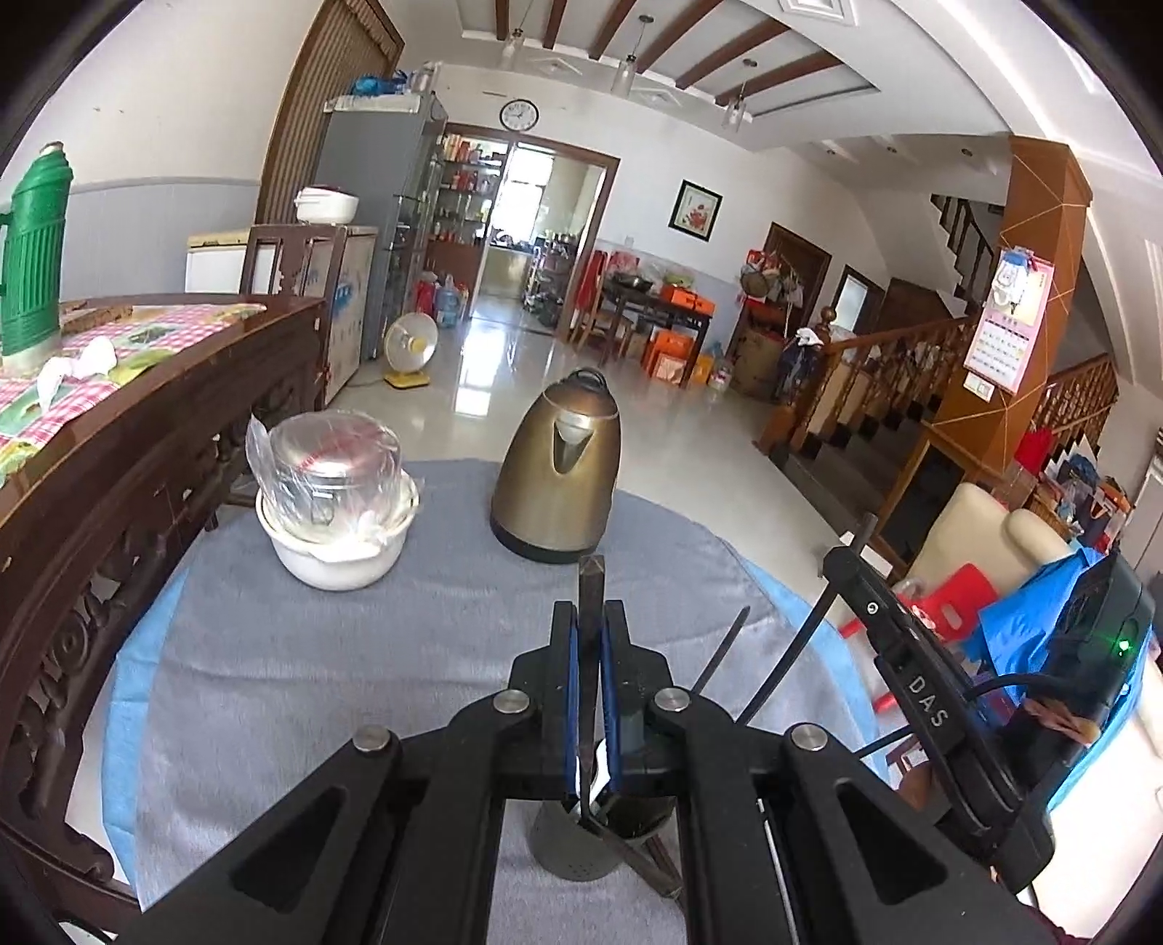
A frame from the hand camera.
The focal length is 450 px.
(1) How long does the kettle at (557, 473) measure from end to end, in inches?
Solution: Judging from the image, the kettle at (557, 473) is about 9.5 in long.
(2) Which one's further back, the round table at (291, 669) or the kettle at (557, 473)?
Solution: Of the round table at (291, 669) and the kettle at (557, 473), the one farther from the camera is the kettle.
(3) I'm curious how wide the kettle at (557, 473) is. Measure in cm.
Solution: Edge to edge, the kettle at (557, 473) spans 13.6 cm.
